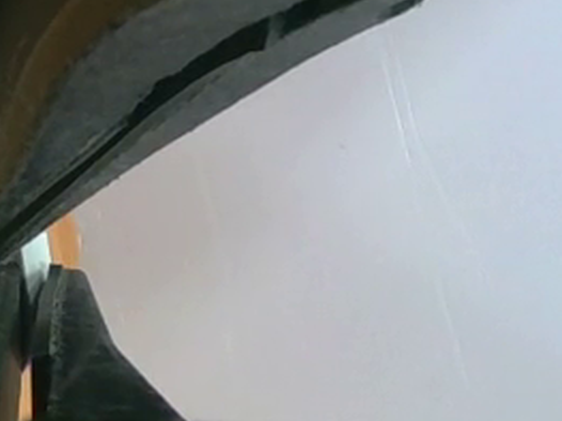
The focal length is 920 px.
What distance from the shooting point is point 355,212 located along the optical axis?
0.569 meters

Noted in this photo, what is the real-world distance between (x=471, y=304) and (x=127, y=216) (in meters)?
0.229

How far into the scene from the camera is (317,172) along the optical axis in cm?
58.0

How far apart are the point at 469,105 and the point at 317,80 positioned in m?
0.090

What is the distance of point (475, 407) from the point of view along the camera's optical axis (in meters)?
0.532

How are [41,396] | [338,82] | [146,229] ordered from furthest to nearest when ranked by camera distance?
[146,229] → [338,82] → [41,396]

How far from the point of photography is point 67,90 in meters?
0.068

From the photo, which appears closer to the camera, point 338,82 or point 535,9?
point 535,9

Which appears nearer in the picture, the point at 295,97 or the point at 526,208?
the point at 526,208

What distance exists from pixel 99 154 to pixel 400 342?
1.563ft

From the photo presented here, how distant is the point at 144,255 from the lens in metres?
0.621

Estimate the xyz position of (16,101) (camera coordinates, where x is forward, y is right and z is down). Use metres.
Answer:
(0.077, -0.023, -0.009)

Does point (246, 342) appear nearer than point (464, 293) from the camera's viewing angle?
No

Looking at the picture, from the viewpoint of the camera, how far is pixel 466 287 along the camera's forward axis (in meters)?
0.540

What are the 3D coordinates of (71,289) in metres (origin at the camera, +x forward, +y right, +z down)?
(0.125, -0.029, 0.011)

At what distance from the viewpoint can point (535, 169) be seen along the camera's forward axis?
53.3 cm

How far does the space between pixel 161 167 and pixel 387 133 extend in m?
0.152

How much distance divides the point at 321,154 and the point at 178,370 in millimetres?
166

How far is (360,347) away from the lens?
0.559m

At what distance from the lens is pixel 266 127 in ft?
1.955

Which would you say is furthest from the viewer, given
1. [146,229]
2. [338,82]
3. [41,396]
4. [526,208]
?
[146,229]

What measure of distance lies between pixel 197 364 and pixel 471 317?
17.0 cm

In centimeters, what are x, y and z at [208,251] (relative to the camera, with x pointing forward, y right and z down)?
(60.2, -4.8, 2.6)
